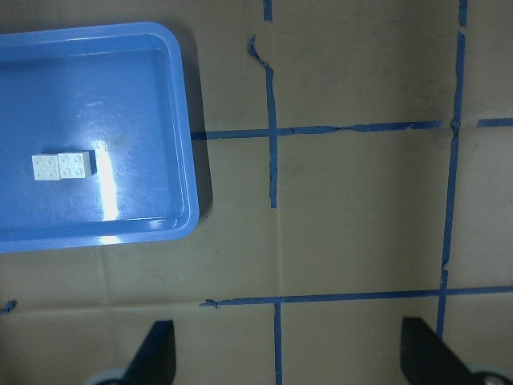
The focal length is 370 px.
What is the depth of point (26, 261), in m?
0.518
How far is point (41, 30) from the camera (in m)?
0.423
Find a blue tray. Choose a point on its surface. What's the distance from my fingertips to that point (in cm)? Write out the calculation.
Where the fingertips would meet: pixel (285, 326), depth ≈ 16.0 cm
Blue tray: pixel (97, 90), depth ≈ 46.7 cm
Ahead = object depth - fingertip depth = 46.7 - 16.0 = 30.7 cm
Right of the fingertips ≈ -21.3 cm
Down from the fingertips ≈ -18.6 cm
Total distance = sqrt(ahead^2 + right^2 + down^2) = sqrt(30.7^2 + (-21.3)^2 + (-18.6)^2) = 41.7 cm
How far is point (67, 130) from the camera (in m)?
0.478
